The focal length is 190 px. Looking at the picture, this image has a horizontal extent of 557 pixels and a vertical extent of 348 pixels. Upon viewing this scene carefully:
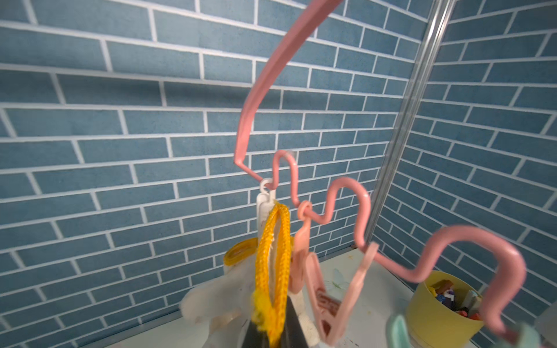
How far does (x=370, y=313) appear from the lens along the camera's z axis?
0.53 metres

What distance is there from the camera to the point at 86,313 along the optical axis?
0.37m

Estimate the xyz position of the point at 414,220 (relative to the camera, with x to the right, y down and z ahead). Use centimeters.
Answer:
(45.1, 10.1, 61.4)

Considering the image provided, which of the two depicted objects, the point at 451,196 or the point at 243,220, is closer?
the point at 243,220

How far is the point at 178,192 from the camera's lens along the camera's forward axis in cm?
36.7

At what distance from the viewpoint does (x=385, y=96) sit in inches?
21.51

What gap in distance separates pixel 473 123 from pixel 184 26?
0.65 meters

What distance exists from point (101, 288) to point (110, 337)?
139 millimetres

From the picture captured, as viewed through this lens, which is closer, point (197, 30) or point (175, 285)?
point (197, 30)

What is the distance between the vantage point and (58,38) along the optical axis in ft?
0.73

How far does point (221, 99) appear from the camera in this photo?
337 millimetres

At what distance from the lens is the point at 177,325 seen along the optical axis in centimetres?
46.6

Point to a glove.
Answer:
(233,285)

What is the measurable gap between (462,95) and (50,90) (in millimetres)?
790

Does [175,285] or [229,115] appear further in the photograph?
[175,285]

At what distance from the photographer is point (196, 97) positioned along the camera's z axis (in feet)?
1.04

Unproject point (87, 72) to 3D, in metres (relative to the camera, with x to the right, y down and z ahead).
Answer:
(-0.230, -0.134, 0.244)

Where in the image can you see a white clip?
(263, 208)

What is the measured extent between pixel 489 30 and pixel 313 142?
0.44 meters
